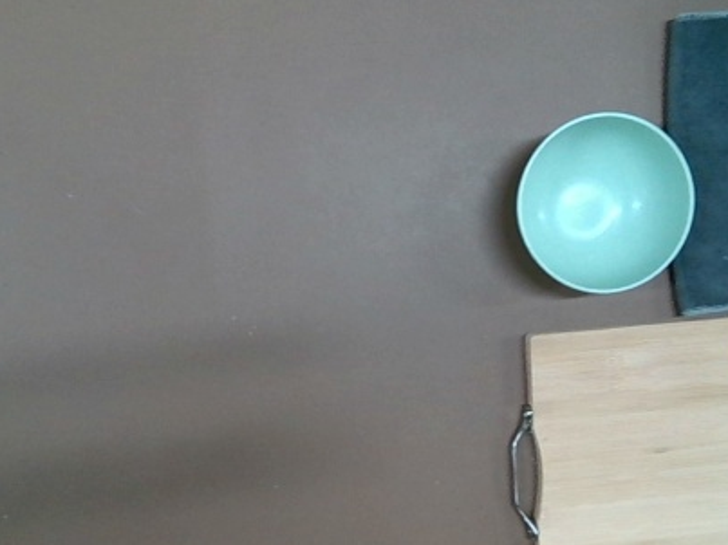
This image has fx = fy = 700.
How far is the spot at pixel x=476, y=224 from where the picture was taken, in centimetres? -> 57.8
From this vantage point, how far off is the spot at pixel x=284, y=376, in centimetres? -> 57.4
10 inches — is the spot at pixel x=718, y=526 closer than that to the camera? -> no
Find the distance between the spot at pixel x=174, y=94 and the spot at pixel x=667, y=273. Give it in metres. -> 0.428
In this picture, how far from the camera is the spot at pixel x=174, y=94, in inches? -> 22.3
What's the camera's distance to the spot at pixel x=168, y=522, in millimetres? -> 573
